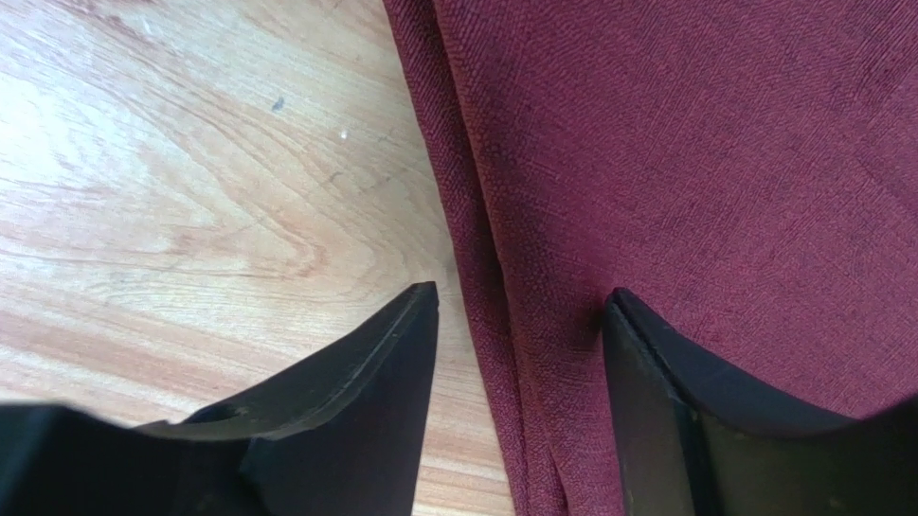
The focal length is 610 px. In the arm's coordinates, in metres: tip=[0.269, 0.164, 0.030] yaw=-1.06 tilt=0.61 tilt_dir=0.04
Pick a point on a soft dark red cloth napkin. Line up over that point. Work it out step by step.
Soft dark red cloth napkin: at (774, 96)
Going straight down, the gripper lands at: (507, 285)
Gap right in the picture ~ 0.076 m
Gap up in the picture ~ 0.045 m
Picture right, in the arm's axes = (cos(yaw), sin(yaw)) = (cos(-1.06), sin(-1.06)) = (0.489, -0.872)
Picture up, in the arm's axes = (-sin(yaw), cos(yaw)) = (0.872, 0.489)
Move = gap right * picture right + gap up * picture up = 0.076 * (0.489, -0.872) + 0.045 * (0.872, 0.489) = (0.076, -0.044) m
Goal = tip + move = (0.269, 0.164) + (0.076, -0.044) = (0.345, 0.120) m
Length of the move = sqrt(0.076**2 + (-0.044)**2) = 0.088 m
Lined up before the move (within 0.02 m)? 0.088 >= 0.02, so no
